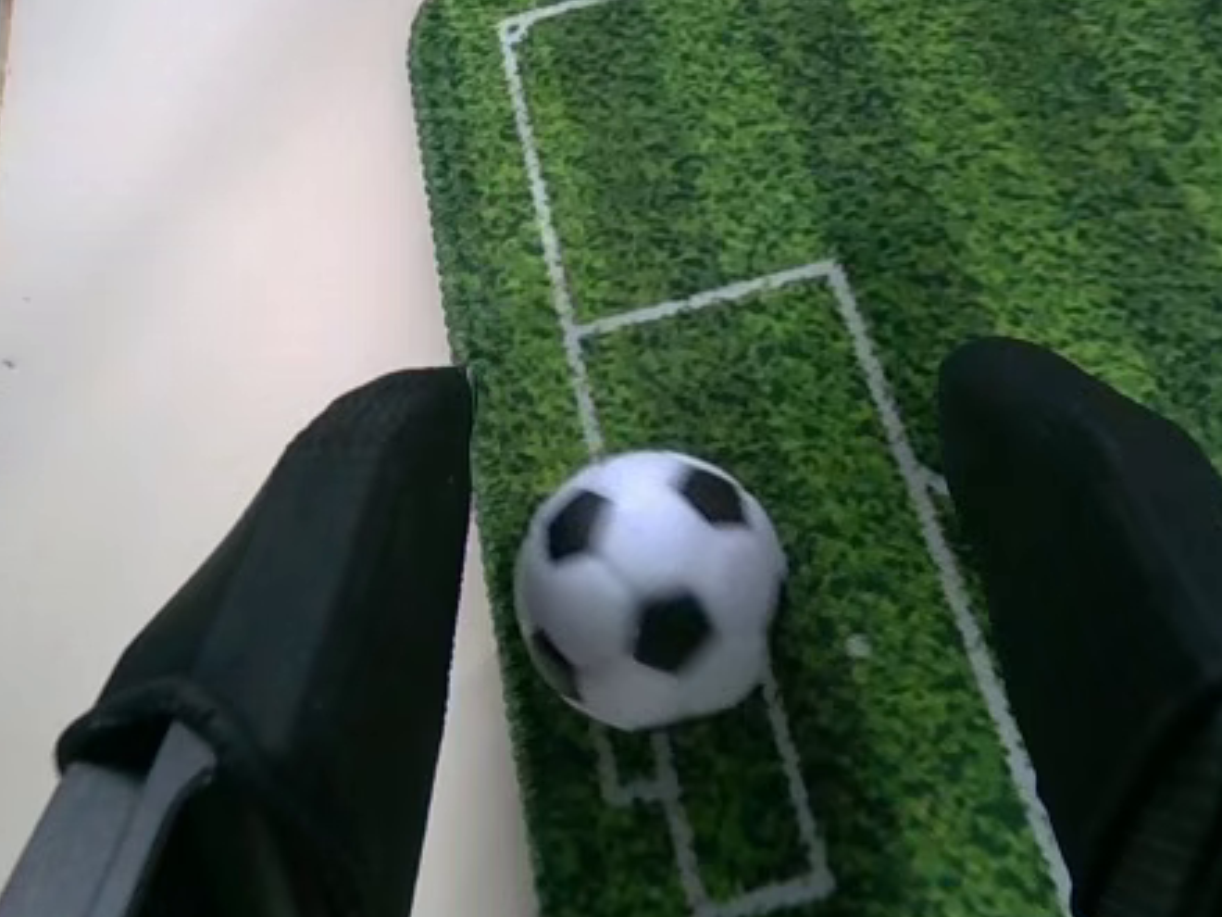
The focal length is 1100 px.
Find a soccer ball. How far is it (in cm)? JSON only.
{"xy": [651, 584], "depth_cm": 9.1}
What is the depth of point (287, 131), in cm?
14.4
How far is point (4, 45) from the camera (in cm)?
15.7
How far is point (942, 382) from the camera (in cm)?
10.9
